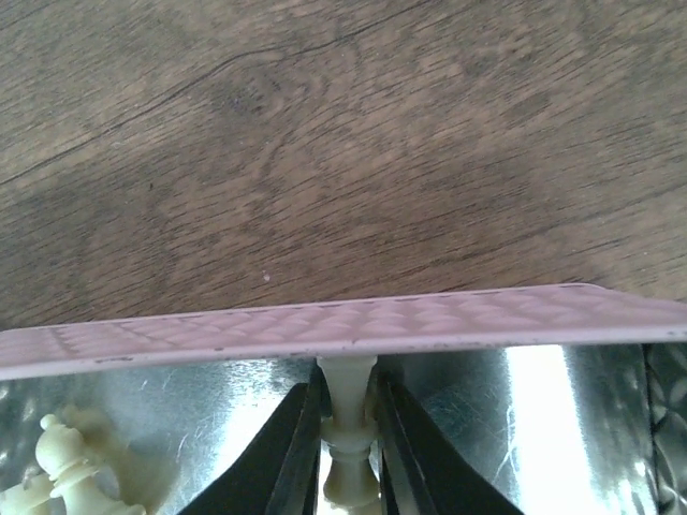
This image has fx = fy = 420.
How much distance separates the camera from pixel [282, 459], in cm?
6.2 cm
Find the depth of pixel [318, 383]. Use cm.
9.3 cm
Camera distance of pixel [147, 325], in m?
0.094 m
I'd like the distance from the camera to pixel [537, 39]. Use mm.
97 mm
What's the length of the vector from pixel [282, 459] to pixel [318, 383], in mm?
31 mm
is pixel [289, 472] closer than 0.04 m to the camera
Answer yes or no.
no
